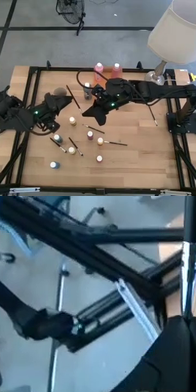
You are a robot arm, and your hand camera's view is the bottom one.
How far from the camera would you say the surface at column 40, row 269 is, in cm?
Around 357.2 cm.
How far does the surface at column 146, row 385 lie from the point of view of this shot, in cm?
Around 6.3 cm.
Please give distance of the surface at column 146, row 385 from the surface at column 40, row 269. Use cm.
Around 356.6 cm.
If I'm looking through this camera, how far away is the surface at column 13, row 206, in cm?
Around 50.4 cm.
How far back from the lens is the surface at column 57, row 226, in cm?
Around 53.4 cm.
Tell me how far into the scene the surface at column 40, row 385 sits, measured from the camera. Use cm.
Around 259.4 cm.
